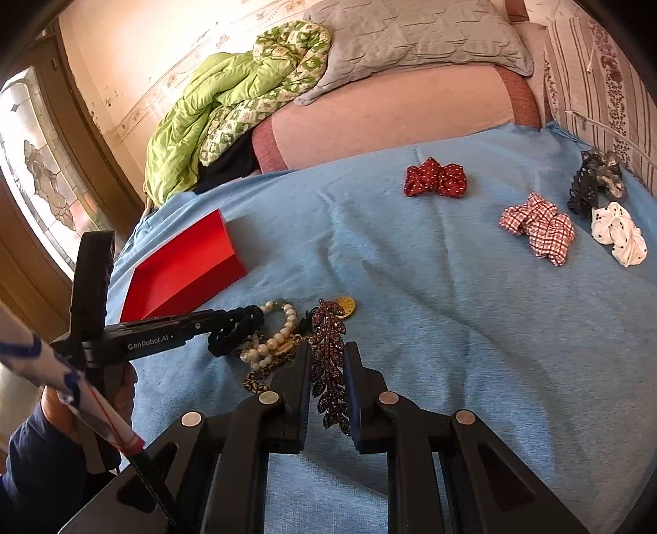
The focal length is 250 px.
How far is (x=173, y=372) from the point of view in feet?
0.781

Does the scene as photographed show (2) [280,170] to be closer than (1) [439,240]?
No

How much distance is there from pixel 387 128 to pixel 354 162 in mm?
140

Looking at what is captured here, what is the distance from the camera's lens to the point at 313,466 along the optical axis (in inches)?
4.85

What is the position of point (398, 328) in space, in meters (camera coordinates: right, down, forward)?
(0.059, 0.036, 0.191)

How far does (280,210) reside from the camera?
0.433 metres

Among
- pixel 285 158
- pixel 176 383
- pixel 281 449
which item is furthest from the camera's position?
pixel 285 158

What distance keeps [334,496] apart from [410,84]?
27.92 inches

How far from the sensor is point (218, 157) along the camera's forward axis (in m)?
0.674

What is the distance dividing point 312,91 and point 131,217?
3.670 feet

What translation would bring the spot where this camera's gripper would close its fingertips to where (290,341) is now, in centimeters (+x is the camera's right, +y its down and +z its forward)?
(-3.0, 1.4, 8.6)

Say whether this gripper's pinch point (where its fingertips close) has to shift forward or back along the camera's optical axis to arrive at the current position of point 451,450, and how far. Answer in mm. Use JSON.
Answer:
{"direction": "back", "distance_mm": 72}

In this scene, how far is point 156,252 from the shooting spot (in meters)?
0.455

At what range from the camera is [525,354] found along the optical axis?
0.132m

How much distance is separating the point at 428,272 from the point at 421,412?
6.96 inches

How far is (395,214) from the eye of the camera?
12.06 inches

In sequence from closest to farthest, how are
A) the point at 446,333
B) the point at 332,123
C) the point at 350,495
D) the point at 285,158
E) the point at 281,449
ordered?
the point at 281,449 → the point at 350,495 → the point at 446,333 → the point at 332,123 → the point at 285,158

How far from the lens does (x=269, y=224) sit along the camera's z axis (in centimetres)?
41.3

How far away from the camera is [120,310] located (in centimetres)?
40.6

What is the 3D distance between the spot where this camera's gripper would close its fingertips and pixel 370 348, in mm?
70

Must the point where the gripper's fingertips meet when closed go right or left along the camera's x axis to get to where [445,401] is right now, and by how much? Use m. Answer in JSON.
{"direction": "right", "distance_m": 0.077}

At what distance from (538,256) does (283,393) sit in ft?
0.821

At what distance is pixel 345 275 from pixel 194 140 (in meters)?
0.741

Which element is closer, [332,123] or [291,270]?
[291,270]

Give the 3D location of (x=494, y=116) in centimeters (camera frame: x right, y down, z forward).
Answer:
(41.1, -40.4, 40.3)

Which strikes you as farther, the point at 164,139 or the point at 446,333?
the point at 164,139

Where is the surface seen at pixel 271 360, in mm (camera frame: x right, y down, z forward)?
(-44, 64, 199)
